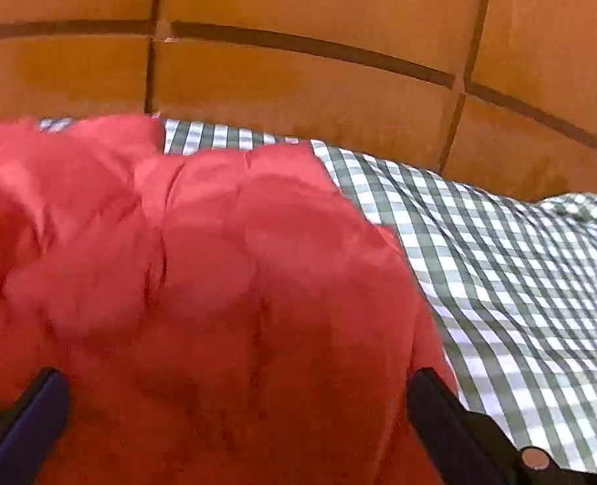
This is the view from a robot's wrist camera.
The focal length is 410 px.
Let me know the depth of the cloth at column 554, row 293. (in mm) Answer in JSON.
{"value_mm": 365}
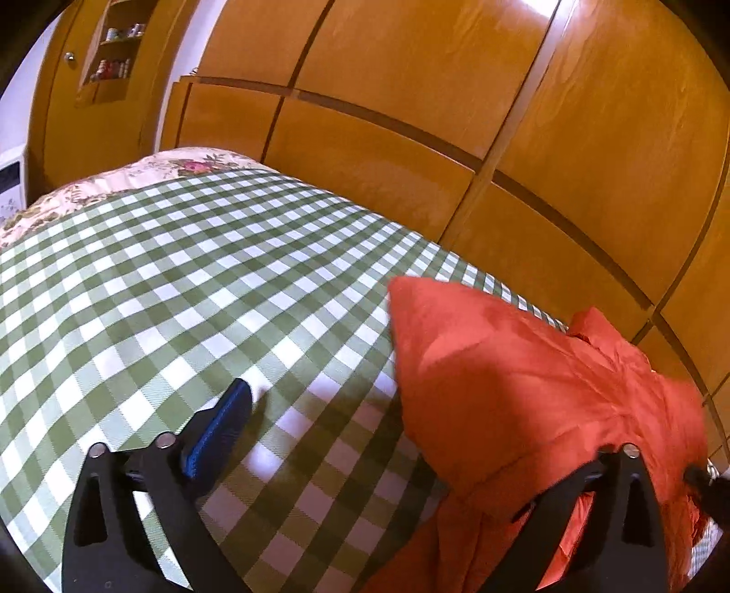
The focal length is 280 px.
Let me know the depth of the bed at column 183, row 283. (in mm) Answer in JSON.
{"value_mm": 163}
